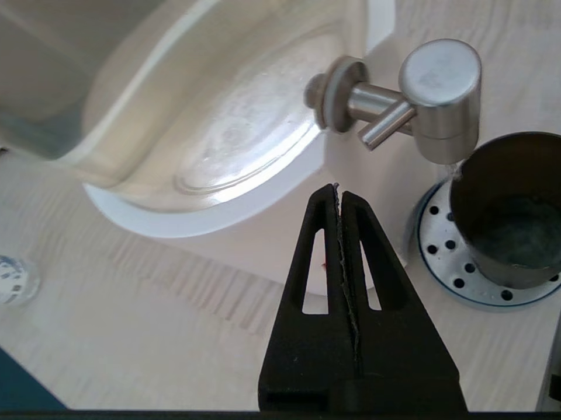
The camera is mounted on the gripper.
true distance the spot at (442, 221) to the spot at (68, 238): 56.8 cm
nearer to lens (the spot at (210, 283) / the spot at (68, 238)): The spot at (210, 283)
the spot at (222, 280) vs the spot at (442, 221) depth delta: 13.7 cm
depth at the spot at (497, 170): 24.6 cm
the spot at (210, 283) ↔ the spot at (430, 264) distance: 26.5 cm
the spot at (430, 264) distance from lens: 31.5 cm
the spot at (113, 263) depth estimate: 55.7 cm
